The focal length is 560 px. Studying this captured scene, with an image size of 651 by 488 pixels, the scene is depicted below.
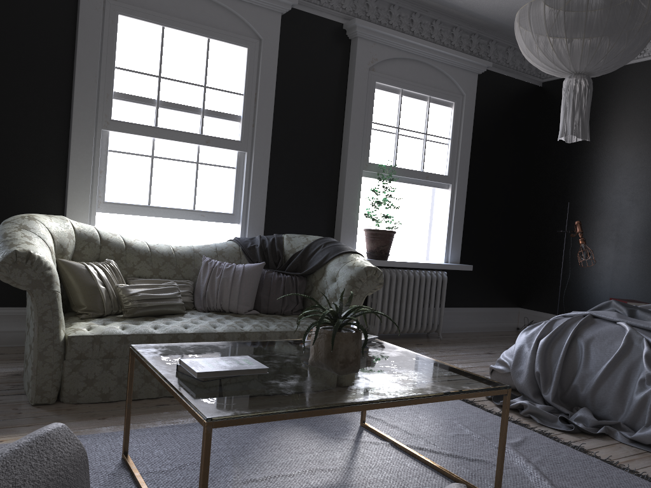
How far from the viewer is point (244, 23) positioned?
548 centimetres

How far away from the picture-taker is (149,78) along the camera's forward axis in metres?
5.08

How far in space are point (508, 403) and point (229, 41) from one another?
14.1 feet

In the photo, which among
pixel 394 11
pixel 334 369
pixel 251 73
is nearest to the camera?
pixel 334 369

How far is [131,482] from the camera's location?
8.23 feet

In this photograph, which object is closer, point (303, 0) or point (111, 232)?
point (111, 232)

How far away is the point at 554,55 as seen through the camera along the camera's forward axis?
323cm

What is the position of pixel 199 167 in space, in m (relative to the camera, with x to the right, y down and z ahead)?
(-1.21, -0.85, 5.44)

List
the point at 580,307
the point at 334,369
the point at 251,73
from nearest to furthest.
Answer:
the point at 334,369 < the point at 251,73 < the point at 580,307

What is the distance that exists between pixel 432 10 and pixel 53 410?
19.1 feet

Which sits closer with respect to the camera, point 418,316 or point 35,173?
point 35,173

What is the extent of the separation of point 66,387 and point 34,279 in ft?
2.31

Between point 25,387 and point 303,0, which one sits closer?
point 25,387

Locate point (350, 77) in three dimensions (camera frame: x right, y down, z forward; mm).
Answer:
(276, -1954, 6206)

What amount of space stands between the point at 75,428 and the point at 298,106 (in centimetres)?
398

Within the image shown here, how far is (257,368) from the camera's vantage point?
7.49ft

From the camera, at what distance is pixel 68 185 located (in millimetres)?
4750

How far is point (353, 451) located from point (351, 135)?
3917mm

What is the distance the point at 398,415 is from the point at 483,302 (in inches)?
168

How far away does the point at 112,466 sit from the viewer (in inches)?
104

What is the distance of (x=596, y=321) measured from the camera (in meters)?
4.46

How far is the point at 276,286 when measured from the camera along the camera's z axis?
15.8 ft

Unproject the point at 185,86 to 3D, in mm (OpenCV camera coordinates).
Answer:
(-1300, -1576, 5249)
